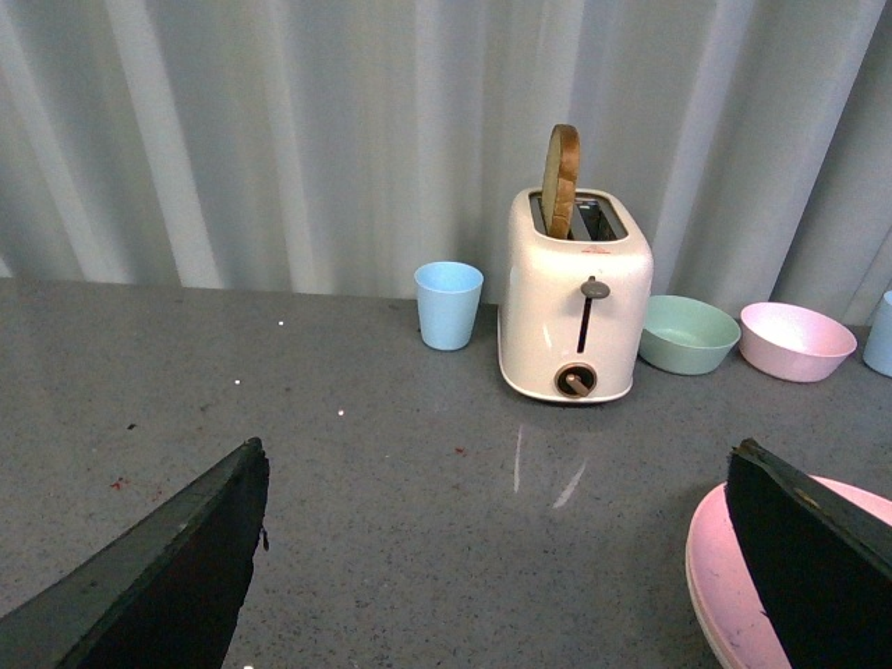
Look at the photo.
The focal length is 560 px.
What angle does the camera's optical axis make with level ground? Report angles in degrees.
31
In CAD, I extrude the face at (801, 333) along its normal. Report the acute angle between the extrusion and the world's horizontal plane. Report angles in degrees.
40
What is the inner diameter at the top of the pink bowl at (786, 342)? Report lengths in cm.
10
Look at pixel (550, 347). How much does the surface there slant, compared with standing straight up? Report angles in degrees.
1
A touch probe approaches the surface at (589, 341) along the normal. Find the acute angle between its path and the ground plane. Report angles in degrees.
1
